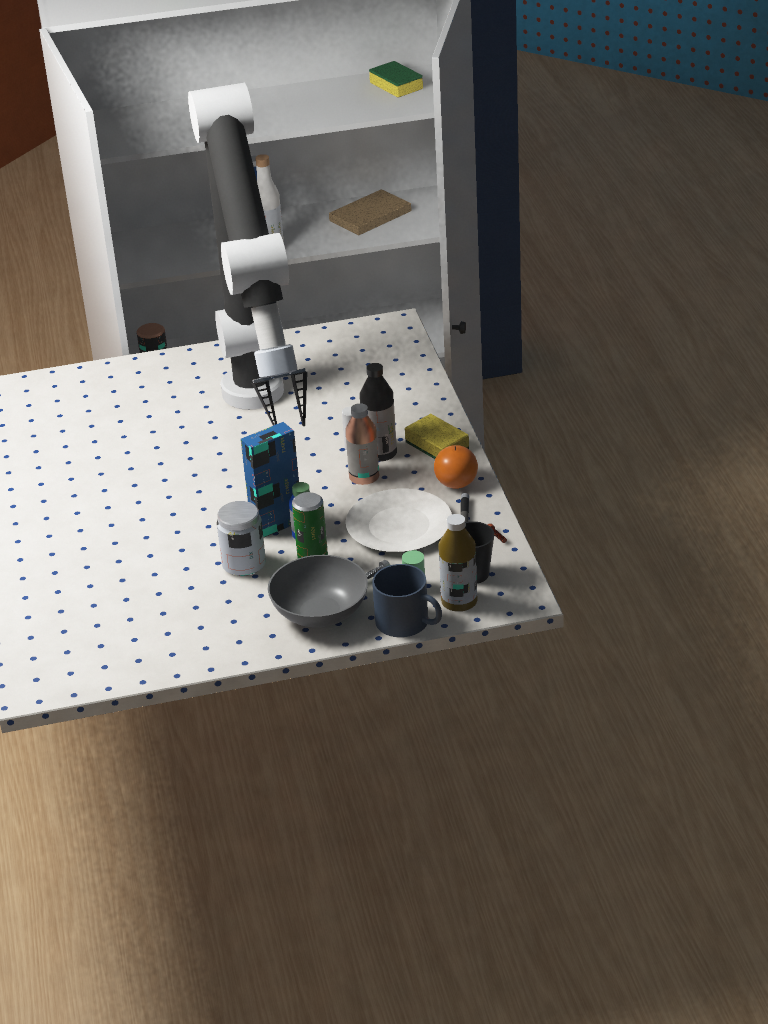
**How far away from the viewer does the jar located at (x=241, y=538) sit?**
The jar located at (x=241, y=538) sits about 3.43 meters away.

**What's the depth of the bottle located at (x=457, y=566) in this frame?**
Around 3.32 meters.

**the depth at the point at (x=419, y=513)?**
Close to 3.60 meters.

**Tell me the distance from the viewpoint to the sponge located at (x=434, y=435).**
3.75 meters, roughly.

